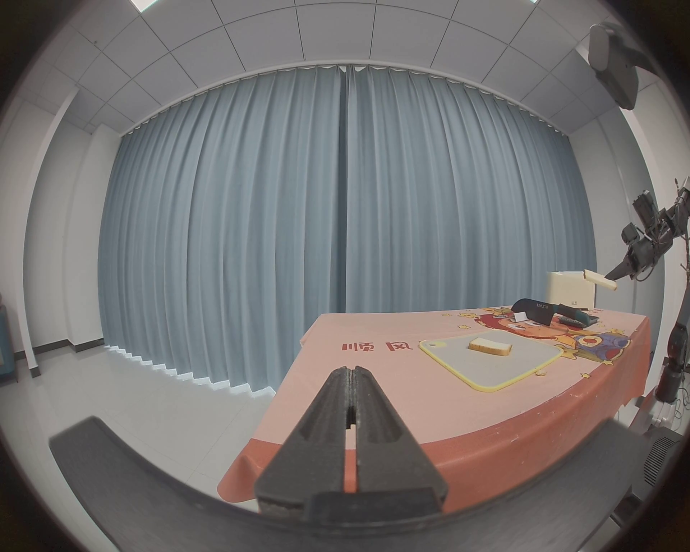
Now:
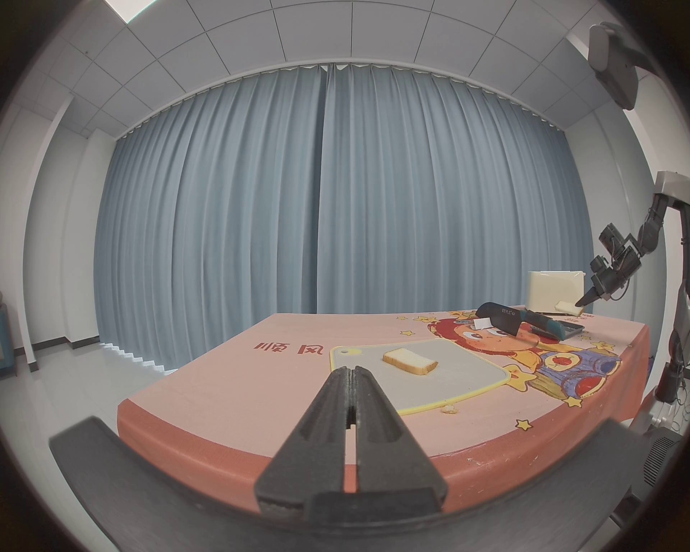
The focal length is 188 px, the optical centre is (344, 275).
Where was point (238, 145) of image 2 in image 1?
[258, 143]
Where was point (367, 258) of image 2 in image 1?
[393, 259]
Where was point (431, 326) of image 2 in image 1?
[478, 320]
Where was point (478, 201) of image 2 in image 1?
[493, 204]
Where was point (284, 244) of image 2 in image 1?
[310, 244]
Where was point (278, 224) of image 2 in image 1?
[304, 224]
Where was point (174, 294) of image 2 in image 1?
[189, 295]
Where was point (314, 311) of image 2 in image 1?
[341, 311]
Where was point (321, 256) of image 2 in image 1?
[350, 257]
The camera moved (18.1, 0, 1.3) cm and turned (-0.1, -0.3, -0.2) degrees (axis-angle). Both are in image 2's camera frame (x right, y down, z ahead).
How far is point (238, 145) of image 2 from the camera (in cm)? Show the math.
Same point in image 1: (258, 143)
Lens distortion: too large to triangulate
Depth by eye ≈ 114.6 cm
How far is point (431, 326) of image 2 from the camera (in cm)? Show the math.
Same point in image 1: (478, 320)
Lens distortion: too large to triangulate
Depth by eye ≈ 50.5 cm
